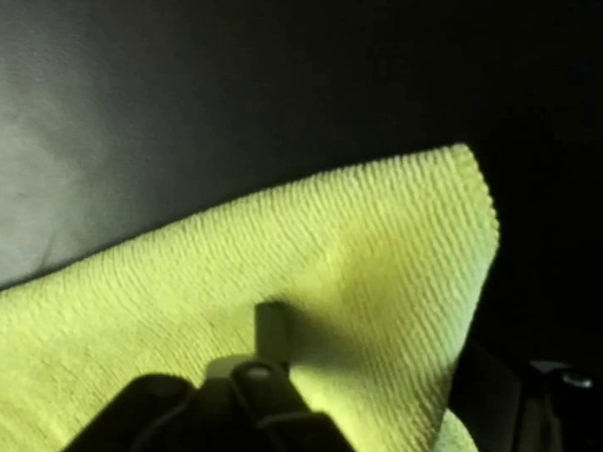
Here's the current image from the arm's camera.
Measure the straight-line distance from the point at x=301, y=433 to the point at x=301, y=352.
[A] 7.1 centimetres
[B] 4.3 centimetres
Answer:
[A] 7.1 centimetres
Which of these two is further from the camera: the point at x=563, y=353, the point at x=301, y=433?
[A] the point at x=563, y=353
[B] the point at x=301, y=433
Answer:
[A] the point at x=563, y=353
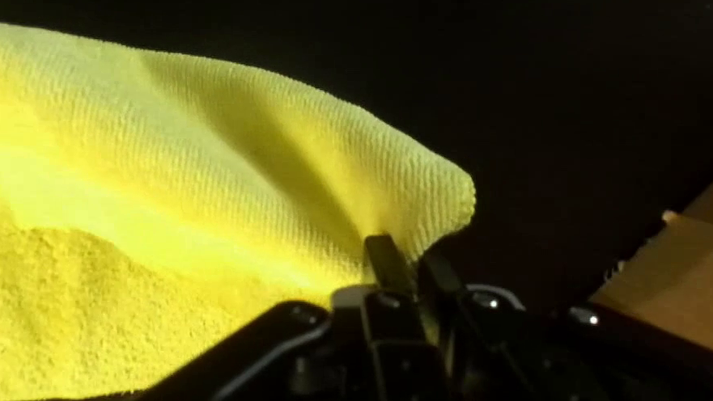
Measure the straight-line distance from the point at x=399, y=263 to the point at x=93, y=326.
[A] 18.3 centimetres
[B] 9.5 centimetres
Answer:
[A] 18.3 centimetres
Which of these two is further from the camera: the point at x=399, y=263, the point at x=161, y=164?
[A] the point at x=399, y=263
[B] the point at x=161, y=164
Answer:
[B] the point at x=161, y=164
